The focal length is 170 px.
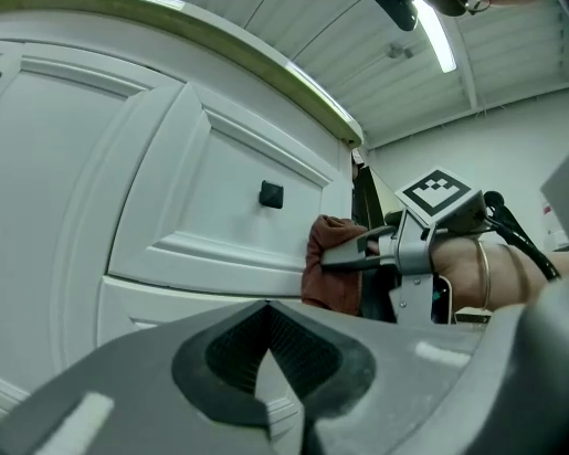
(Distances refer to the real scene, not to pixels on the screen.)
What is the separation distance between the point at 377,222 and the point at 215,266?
6.073 feet

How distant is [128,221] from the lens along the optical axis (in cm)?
10.8

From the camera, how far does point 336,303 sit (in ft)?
0.62

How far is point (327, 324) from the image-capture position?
0.08m

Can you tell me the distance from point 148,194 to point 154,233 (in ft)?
0.12

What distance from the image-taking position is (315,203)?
0.874 ft

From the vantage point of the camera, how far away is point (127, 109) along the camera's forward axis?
102 millimetres

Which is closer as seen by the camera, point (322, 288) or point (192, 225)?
point (192, 225)

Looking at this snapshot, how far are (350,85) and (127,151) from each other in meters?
2.63

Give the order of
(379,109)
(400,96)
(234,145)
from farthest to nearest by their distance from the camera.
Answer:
(379,109) > (400,96) > (234,145)

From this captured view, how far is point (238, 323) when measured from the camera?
7.7cm

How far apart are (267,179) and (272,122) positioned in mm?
96

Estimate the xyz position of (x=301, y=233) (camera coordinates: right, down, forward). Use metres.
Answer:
(0.024, 0.009, 0.243)

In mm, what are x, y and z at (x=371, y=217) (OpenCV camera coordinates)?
(951, -106, 1734)

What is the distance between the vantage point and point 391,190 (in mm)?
2216

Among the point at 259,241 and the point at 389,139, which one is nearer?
the point at 259,241

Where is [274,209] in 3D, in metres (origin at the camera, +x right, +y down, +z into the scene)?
(-0.013, -0.024, 0.216)

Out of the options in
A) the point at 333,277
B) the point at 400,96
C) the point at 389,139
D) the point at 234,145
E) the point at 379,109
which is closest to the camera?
the point at 234,145

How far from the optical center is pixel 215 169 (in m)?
0.17

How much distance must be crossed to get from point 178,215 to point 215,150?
0.280 feet

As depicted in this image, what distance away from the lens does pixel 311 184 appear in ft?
0.86

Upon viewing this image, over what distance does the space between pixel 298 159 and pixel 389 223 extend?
0.498ft

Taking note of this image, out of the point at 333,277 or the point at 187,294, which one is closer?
the point at 187,294
